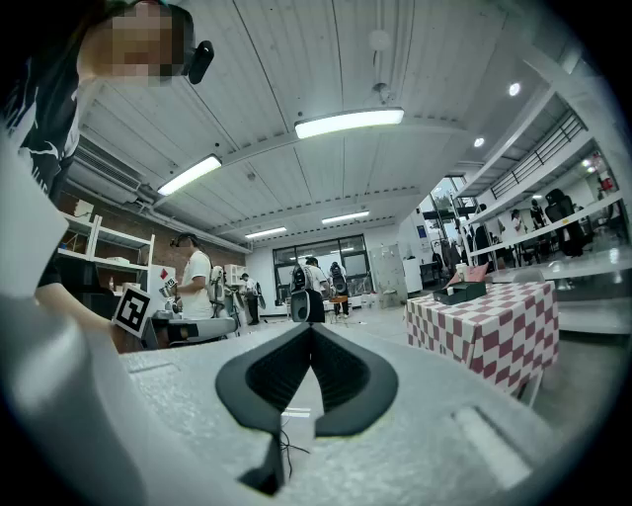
- distance from camera to the spot at pixel column 313, row 231?
- around 18.0 feet
- How far off is the spot at pixel column 353, row 289 from the spot at pixel column 434, row 265?
- around 10.2 feet
- What's the 3D distance the spot at pixel column 370, row 228 to the spot at pixel column 424, row 265?
- around 7.6 feet
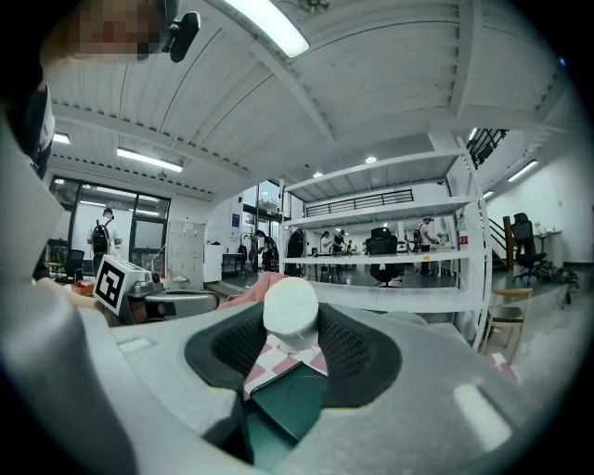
- distance from camera to the spot at pixel column 296, row 352?
- around 1.2 feet
- How far off is the spot at pixel column 286, row 298 from the spot at pixel column 232, row 138?
- around 8.7 feet
- What's the 3D distance the spot at pixel column 272, row 160 to the spot at pixel column 408, row 145?
- around 11.0 feet
